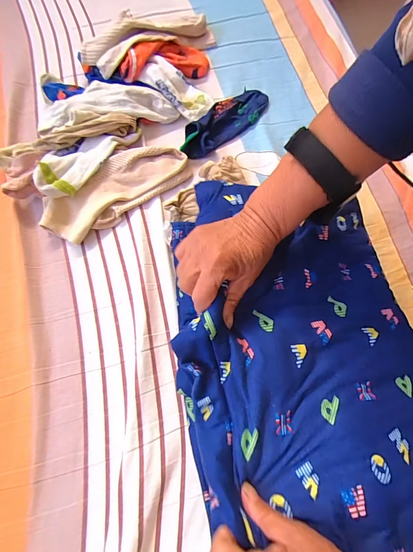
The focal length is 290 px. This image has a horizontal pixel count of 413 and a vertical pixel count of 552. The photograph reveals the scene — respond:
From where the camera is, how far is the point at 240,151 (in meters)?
0.478

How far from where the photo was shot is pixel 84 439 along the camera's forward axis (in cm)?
33.6

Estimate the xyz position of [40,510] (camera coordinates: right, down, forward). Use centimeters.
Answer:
(-17.5, 24.7, 31.1)

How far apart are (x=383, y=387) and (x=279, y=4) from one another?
705 mm

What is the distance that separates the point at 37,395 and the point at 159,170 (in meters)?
0.335

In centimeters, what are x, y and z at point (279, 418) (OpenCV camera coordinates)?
(6.6, 12.7, 26.4)

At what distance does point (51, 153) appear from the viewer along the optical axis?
0.422 meters

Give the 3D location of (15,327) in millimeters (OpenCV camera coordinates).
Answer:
(-243, 66, 376)

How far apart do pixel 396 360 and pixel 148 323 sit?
28.1 cm

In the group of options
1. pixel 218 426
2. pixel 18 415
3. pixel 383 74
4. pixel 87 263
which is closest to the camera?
pixel 383 74

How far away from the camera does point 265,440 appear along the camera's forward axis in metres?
0.257

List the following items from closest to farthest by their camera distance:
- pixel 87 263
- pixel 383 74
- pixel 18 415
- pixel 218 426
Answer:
pixel 383 74
pixel 218 426
pixel 18 415
pixel 87 263

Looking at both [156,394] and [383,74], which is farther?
[156,394]

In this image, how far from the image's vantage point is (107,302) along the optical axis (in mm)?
391

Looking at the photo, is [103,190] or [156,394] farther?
[103,190]

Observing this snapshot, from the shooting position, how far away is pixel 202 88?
508 millimetres

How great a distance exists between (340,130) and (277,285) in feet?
0.493

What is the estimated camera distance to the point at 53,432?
33.7 centimetres

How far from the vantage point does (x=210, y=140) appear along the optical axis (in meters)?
0.456

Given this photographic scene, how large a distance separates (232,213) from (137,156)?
0.657 ft

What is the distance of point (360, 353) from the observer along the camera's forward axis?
11.63 inches

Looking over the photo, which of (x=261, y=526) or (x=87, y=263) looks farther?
(x=87, y=263)

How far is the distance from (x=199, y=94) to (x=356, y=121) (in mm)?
351
